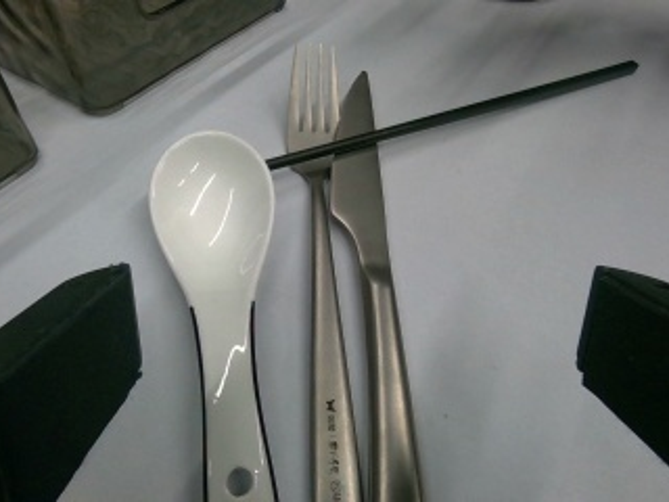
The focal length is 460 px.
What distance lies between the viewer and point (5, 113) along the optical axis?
0.16 metres

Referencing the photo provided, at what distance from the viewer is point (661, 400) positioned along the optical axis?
6.9cm

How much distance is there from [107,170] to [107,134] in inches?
0.91

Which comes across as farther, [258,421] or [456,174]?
[456,174]

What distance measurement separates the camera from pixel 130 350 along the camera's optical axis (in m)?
0.08

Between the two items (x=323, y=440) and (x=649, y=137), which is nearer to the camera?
(x=323, y=440)

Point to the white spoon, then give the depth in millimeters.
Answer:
(216, 272), 139 millimeters

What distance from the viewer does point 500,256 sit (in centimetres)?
17.1

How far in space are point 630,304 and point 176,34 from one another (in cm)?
21.5

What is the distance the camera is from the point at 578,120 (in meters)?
0.23

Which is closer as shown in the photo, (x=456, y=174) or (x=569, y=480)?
(x=569, y=480)

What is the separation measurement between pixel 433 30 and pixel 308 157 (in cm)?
15.3

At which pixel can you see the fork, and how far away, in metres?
[323, 260], 0.155 metres

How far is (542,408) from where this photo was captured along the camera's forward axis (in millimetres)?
136

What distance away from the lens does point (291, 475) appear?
11.6 cm

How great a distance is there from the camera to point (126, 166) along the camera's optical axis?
181 mm

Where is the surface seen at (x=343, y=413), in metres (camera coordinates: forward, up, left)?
(0.125, -0.045, -0.002)

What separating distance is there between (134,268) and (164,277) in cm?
1.1

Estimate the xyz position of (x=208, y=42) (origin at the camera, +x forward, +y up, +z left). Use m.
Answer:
(0.232, 0.108, 0.066)
